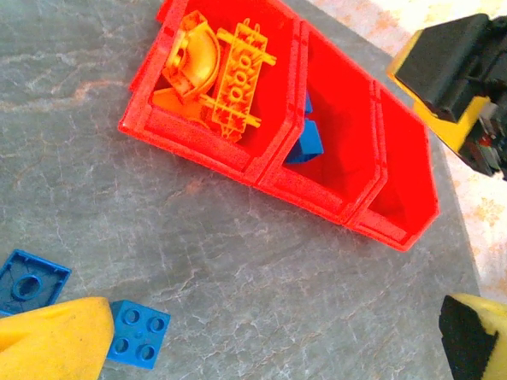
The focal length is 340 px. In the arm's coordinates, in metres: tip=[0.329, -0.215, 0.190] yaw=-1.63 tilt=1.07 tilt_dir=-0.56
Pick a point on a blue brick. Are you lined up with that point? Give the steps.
Blue brick: at (137, 331)
Where the gripper would land if lowered vertically: (97, 329)
Gap right in the picture ≈ 0.012 m
Gap up in the picture ≈ -0.001 m
Picture right, in the arm's axes = (cos(yaw), sin(yaw)) = (cos(-1.63), sin(-1.63)) = (-0.059, -0.998)
Picture up, in the arm's axes = (-sin(yaw), cos(yaw)) = (0.998, -0.059)
Move = gap right × picture right + gap up × picture up = 0.012 × (-0.059, -0.998) + (-0.001) × (0.998, -0.059) = (-0.002, -0.012) m
New position = tip + move = (0.329, -0.215) + (-0.002, -0.012) = (0.327, -0.227) m
Length of the move = √((-0.002)² + (-0.012)²) = 0.012 m
Lined up (within 0.02 m)? 0.012 < 0.02, so yes
